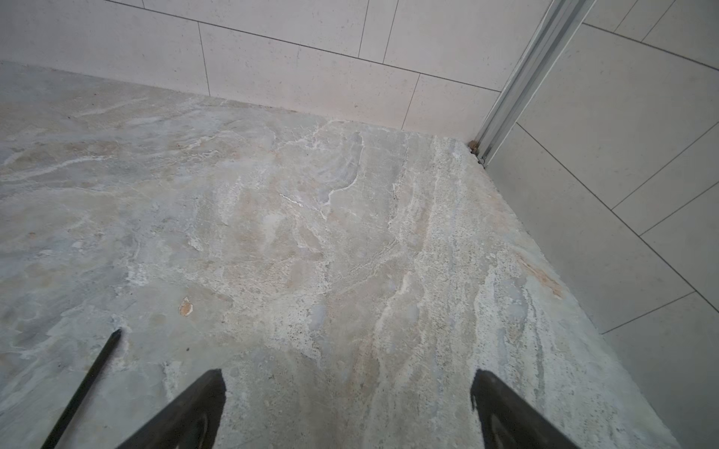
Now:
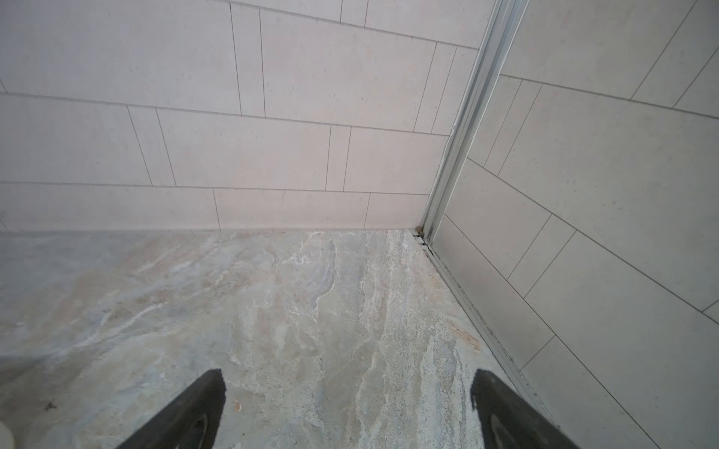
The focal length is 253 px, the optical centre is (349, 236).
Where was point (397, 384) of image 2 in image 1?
[440, 320]
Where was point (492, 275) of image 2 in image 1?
[585, 203]
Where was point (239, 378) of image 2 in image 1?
[198, 270]
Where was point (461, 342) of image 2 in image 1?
[533, 281]
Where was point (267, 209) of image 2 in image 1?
[274, 75]
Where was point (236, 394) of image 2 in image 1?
[188, 290]
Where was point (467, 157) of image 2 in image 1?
[586, 22]
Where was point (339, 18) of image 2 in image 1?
out of view
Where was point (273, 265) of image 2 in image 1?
[273, 143]
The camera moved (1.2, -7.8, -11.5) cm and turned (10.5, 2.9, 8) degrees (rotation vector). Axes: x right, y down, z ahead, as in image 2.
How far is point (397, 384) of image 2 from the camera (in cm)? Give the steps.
Match in image 1: (440, 320)
Lens distortion: small, but non-square pixels can throw off triangulation
Depth by eye ~ 29.6 cm
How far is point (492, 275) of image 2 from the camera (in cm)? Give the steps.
Match in image 1: (585, 203)
Lens distortion: small
With the camera's turn undone = (585, 203) rotated by (-10.5, -2.9, -8) degrees = (555, 220)
Parallax in x = 555 - 492 = 63 px
Pixels from centre = 555 - 349 = 206 px
Depth = (focal length * move right - pixels from centre * move ahead) / parallax = (253 * 1.2 - 206 * (-11.5)) / 63 = (303.6 - (-2369)) / 63 = 2672.6 / 63 = 42.4 cm
